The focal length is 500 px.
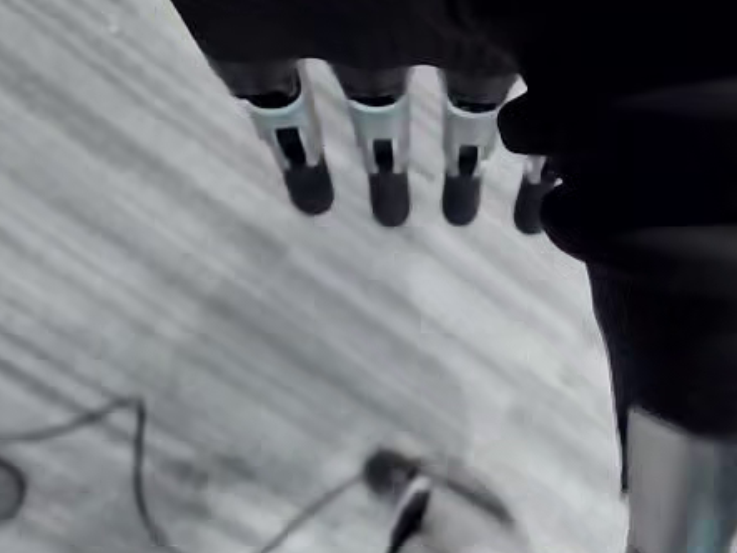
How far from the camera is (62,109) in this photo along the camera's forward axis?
2.208 ft

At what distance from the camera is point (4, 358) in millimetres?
617

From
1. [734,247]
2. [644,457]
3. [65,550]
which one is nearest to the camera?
[734,247]

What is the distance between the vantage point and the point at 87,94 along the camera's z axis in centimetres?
67.8

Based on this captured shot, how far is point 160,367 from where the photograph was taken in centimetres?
62.6

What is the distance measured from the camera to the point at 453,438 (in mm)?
632

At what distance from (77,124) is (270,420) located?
0.42m

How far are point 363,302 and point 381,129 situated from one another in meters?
0.50

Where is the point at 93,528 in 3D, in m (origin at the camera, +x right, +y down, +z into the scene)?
(-0.309, 0.289, 0.597)

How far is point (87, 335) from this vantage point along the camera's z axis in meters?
0.63

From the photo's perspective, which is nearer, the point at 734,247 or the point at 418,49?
the point at 734,247

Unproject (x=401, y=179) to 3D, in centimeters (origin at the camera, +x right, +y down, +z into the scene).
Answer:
(1.3, -3.6, 19.0)

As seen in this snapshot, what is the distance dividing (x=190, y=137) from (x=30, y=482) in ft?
1.43

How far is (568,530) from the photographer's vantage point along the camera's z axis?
63.1cm

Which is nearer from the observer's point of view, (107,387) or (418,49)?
(418,49)

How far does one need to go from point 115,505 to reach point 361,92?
0.63m

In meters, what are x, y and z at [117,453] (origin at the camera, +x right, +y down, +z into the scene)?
(-0.286, 0.206, 0.610)

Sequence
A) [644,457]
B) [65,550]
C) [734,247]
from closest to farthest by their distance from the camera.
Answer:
[734,247] → [644,457] → [65,550]

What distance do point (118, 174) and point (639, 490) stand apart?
0.69 m

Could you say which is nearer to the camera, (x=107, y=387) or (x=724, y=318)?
(x=724, y=318)

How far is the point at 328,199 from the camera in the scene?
0.19m

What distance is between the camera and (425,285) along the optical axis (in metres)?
0.66

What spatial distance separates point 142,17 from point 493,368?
0.62m
